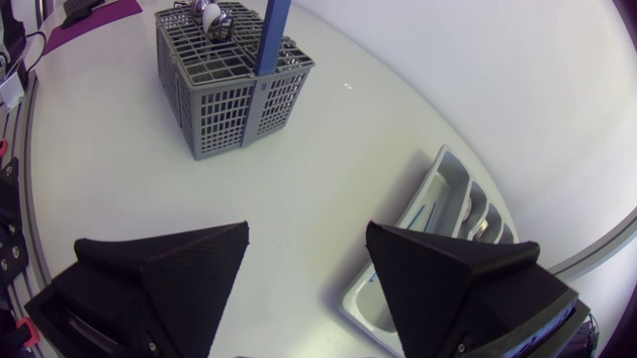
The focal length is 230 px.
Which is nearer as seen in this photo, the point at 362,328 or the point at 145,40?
the point at 362,328

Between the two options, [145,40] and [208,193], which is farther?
[145,40]

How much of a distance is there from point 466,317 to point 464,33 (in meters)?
0.696

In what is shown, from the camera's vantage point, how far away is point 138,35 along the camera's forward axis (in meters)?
0.322

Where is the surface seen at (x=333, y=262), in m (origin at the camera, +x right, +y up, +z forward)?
(0.018, -0.098, 0.259)

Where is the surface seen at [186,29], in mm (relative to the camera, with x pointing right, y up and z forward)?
(-155, 175, 196)

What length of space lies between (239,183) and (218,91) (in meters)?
0.118

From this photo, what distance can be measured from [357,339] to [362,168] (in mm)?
247

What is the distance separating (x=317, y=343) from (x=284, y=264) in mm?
98

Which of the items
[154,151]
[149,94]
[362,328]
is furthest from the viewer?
[149,94]

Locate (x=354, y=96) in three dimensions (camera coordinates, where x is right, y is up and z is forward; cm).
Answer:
(7.6, 17.2, 45.8)

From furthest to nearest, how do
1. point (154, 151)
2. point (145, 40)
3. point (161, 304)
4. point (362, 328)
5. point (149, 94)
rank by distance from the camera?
point (145, 40), point (149, 94), point (154, 151), point (362, 328), point (161, 304)

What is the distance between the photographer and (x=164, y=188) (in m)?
0.221

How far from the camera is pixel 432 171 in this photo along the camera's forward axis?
0.335 m

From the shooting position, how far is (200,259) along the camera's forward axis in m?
0.064

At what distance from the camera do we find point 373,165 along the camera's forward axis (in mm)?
370

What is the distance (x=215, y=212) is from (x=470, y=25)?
720mm

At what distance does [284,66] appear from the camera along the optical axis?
21.5cm

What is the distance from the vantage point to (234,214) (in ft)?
0.795

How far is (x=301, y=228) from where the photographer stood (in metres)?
0.267

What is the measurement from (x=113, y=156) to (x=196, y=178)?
0.416 ft

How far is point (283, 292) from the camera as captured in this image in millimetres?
220
